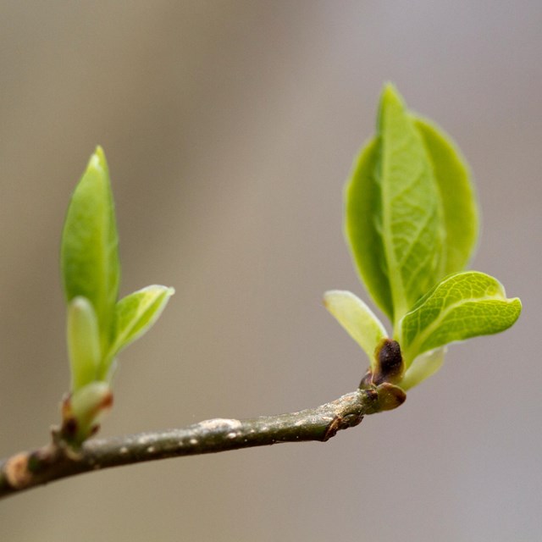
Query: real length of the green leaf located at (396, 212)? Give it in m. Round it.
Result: At full length, the green leaf located at (396, 212) measures close to 0.03m.
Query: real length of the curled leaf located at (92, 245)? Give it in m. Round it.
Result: At full length, the curled leaf located at (92, 245) measures close to 0.02m.
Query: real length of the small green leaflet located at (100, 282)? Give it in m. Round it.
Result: At full length, the small green leaflet located at (100, 282) measures close to 0.02m.
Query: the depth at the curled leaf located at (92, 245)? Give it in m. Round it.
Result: The curled leaf located at (92, 245) sits 0.09m from the camera.
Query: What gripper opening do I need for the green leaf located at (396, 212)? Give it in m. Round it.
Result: For the green leaf located at (396, 212), the width is 0.01m.
